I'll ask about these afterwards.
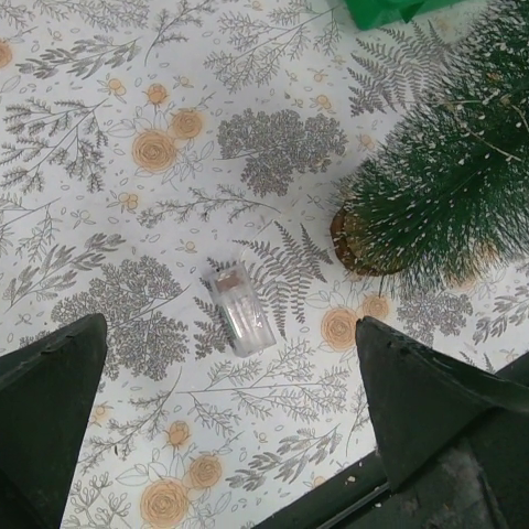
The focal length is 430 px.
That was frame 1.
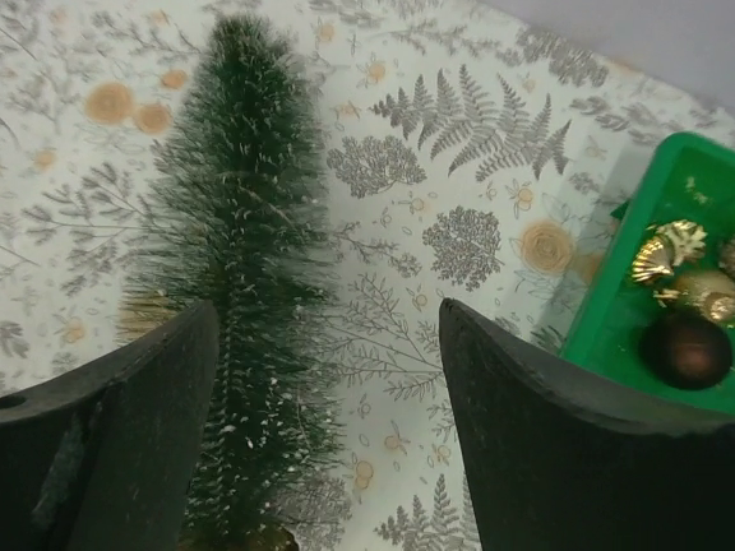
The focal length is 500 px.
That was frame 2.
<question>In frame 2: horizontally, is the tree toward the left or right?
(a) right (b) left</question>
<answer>b</answer>
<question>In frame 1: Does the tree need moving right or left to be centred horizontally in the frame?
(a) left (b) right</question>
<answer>a</answer>
